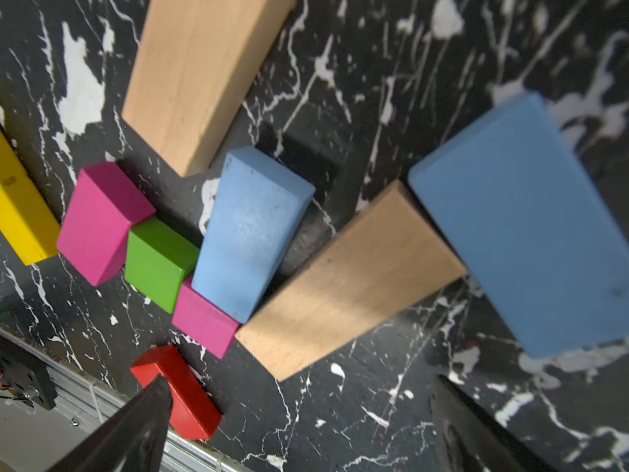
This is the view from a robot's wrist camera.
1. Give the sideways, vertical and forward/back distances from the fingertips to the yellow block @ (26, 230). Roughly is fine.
152 millimeters to the left, 28 millimeters up, 67 millimeters forward
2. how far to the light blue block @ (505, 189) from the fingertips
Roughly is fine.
84 millimeters
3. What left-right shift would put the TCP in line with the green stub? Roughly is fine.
62 millimeters to the left
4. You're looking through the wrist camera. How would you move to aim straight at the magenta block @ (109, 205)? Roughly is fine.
83 millimeters to the left, 49 millimeters up
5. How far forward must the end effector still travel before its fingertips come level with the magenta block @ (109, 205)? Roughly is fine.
44 millimeters
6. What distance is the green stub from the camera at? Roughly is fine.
115 millimeters
